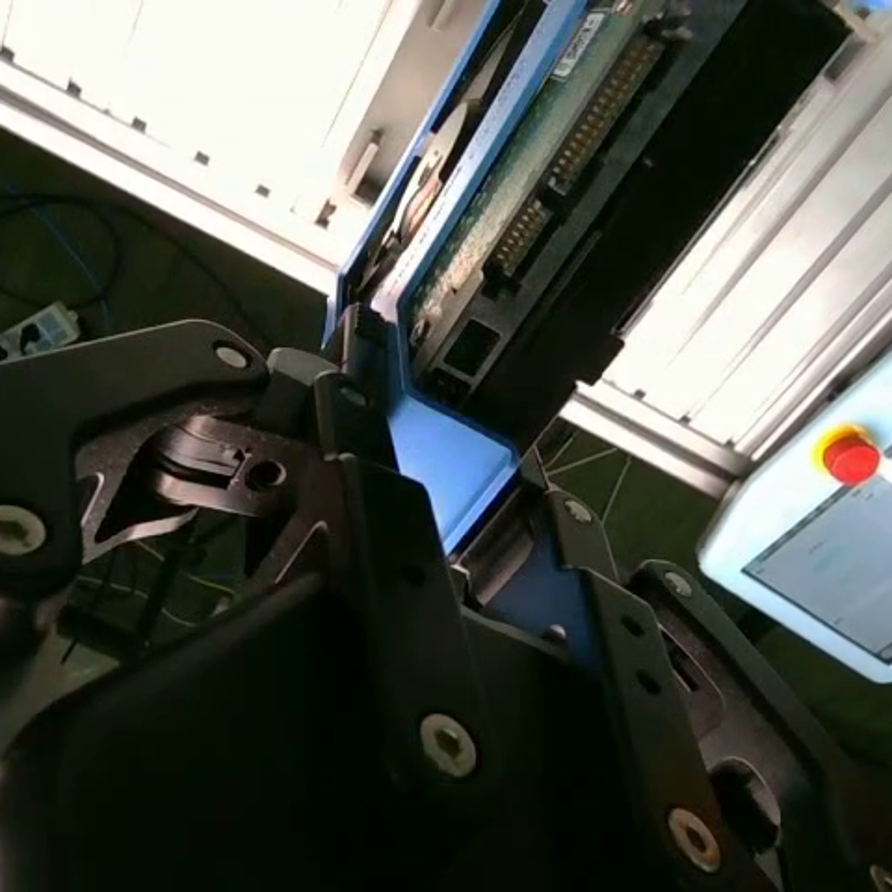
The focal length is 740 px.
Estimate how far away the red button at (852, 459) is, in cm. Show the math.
Actual span ≈ 3.1 cm
Endpoints: (835, 442), (870, 477)
Span in pixels = √((870 − 835)² + (477 − 442)²) = 49 px
Distance from the camera = focal length × actual span ÷ span in pixels = 740 × 3.1 ÷ 49 = 46.8 cm
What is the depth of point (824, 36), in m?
0.098
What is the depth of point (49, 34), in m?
0.404
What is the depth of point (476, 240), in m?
0.135
